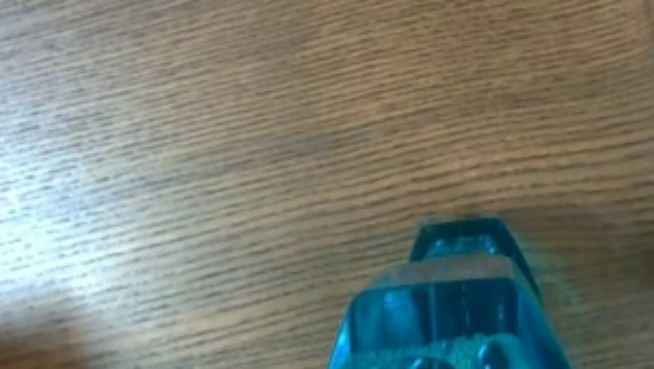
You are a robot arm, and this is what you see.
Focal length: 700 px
A string stretched from the spot at pixel (590, 279) to the spot at pixel (87, 348) would measure 15.6 cm.
The spot at pixel (590, 279) is at a depth of 19.7 cm.
The spot at pixel (562, 65) appears at a camera distance of 19.8 cm.
